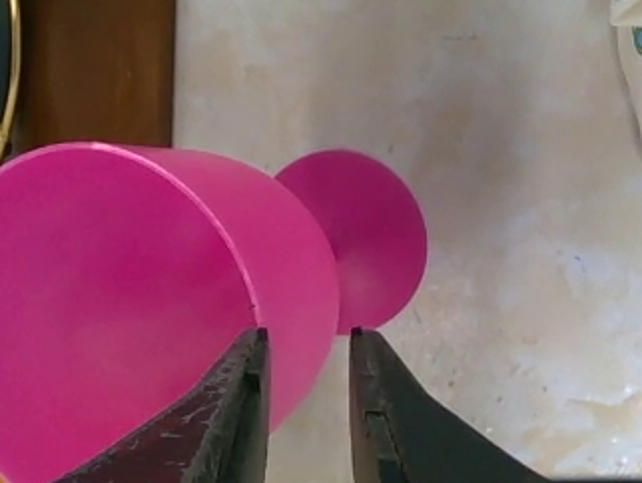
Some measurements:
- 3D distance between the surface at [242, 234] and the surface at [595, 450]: 0.204 meters.
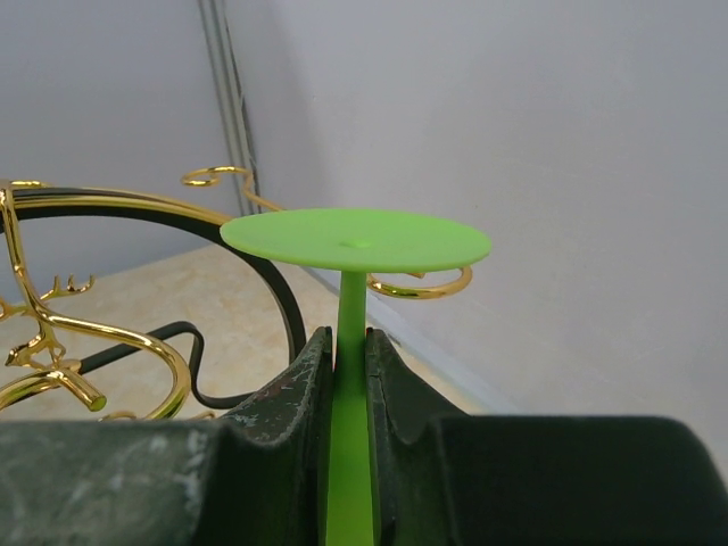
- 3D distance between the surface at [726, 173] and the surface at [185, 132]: 0.762 meters.
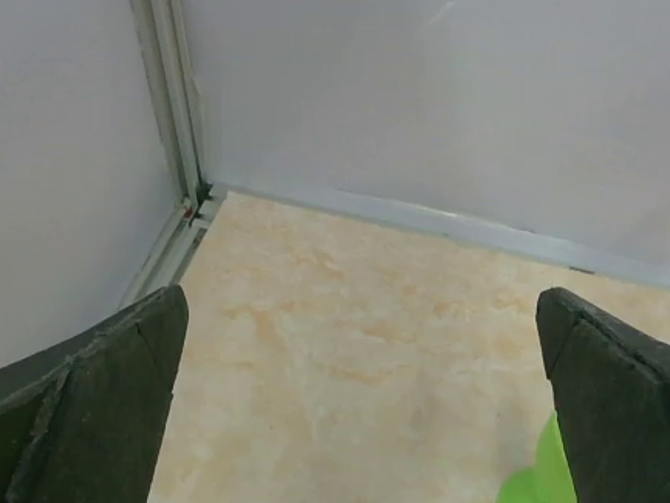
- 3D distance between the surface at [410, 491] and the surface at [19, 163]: 0.397 meters.
